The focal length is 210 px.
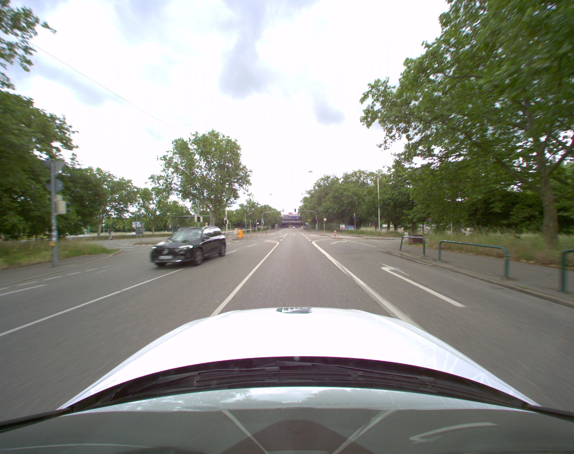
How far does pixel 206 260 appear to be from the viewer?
31.9 ft

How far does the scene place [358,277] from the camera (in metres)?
6.31

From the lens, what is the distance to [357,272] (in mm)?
6981

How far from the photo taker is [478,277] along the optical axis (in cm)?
616

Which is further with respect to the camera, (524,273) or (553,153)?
(553,153)

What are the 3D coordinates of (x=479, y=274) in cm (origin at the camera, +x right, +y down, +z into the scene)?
(556, 143, 632)

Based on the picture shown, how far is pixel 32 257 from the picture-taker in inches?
426

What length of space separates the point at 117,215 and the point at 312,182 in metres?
51.9

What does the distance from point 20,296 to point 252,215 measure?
5783cm

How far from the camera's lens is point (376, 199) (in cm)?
4292

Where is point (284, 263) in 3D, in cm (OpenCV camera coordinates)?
(-26, 155, 889)

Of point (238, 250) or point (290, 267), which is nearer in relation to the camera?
point (290, 267)

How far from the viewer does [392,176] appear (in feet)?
129

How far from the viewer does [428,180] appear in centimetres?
1700

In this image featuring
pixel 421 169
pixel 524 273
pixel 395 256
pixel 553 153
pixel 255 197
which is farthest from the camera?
pixel 255 197

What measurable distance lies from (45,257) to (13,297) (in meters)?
8.13

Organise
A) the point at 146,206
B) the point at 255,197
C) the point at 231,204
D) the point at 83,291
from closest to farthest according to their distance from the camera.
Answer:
the point at 83,291 < the point at 231,204 < the point at 146,206 < the point at 255,197

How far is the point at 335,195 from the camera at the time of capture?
4955 centimetres

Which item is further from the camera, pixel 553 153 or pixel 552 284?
pixel 553 153

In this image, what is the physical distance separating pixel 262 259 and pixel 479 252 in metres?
10.3

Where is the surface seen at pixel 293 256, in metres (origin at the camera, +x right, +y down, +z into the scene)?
(0.14, 1.55, 11.01)

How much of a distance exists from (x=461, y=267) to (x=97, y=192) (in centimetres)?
2514

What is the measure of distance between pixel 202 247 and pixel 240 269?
265 centimetres
